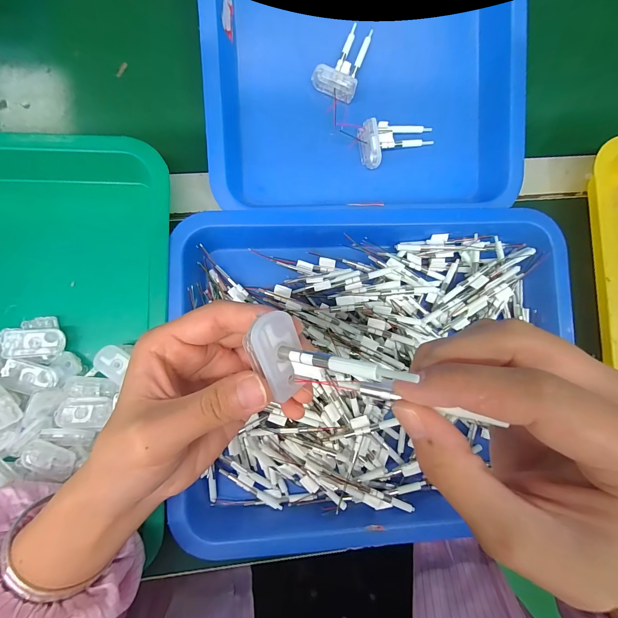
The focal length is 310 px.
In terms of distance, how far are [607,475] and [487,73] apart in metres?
0.33

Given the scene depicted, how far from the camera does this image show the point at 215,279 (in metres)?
0.26

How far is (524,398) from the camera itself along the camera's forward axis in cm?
8.6

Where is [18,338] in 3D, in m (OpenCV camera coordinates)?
(-0.222, 0.022, 0.234)

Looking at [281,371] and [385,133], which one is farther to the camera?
[385,133]

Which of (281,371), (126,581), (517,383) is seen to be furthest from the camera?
(126,581)

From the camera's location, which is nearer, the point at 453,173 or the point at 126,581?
the point at 126,581

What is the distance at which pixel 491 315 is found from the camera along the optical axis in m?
0.27

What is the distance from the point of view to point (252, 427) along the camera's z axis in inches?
9.70

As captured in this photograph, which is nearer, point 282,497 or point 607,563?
point 607,563

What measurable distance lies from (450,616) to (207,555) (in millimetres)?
176

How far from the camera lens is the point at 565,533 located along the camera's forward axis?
9.3 cm

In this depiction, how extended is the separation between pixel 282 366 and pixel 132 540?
0.19m

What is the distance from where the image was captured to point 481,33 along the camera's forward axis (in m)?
0.27

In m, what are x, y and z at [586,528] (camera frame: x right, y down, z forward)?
(0.083, 0.065, 0.091)

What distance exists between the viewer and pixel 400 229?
0.27m

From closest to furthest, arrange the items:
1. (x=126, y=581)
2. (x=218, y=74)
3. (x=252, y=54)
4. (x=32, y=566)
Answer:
(x=32, y=566) → (x=126, y=581) → (x=218, y=74) → (x=252, y=54)

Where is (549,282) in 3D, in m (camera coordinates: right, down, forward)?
(0.208, -0.023, 0.264)

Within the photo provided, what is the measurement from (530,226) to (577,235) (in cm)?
9.0

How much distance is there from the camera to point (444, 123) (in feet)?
0.94

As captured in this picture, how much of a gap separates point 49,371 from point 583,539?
0.32 meters

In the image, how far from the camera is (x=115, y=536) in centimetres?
16.5

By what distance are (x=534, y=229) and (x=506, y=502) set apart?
0.25m
